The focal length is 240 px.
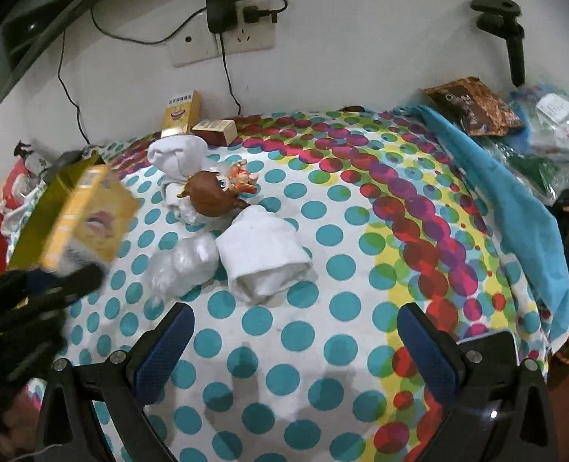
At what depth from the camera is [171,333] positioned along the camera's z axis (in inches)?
3.36

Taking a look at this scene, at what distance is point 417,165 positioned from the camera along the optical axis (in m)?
0.259

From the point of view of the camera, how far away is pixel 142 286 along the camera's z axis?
0.667 feet

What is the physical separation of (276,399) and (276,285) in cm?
8.4

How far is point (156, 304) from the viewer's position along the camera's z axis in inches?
7.50

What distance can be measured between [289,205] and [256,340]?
0.434 ft

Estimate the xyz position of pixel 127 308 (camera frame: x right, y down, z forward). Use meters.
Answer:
(-0.154, 0.074, 0.190)

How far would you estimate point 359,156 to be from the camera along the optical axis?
27.5cm

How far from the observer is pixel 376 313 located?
0.165 metres

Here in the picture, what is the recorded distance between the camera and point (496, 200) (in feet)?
0.593

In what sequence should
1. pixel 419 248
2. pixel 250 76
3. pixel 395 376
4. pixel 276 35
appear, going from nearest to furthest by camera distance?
1. pixel 395 376
2. pixel 419 248
3. pixel 276 35
4. pixel 250 76

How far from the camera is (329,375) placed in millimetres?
143

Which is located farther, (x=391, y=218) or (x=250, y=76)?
(x=250, y=76)

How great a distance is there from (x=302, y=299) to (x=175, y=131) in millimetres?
312

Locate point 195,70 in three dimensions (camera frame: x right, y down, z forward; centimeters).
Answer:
(-14.8, -25.9, 31.0)

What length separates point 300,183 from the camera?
0.257 metres

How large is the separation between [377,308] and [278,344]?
3.12 inches

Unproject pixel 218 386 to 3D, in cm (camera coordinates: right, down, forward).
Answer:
(-5.0, 11.3, 14.6)

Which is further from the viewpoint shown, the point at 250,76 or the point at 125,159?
the point at 125,159

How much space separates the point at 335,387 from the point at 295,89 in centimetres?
38.7

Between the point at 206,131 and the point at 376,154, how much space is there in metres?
0.231

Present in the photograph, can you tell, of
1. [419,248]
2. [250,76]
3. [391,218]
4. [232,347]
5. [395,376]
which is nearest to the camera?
[395,376]

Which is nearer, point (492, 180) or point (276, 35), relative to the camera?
point (492, 180)
